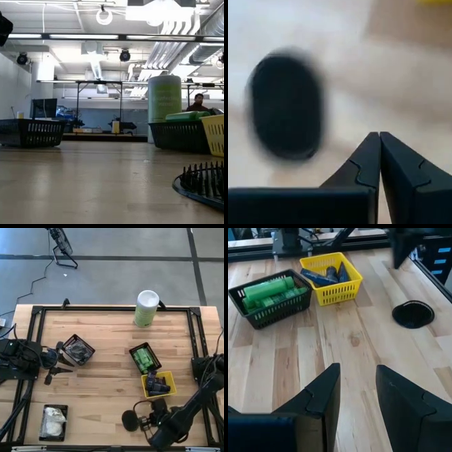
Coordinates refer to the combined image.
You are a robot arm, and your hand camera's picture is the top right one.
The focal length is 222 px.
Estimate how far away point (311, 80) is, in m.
0.187
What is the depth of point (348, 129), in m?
0.187
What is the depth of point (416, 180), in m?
0.061
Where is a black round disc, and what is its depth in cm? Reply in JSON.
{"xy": [285, 108], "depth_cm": 19.3}
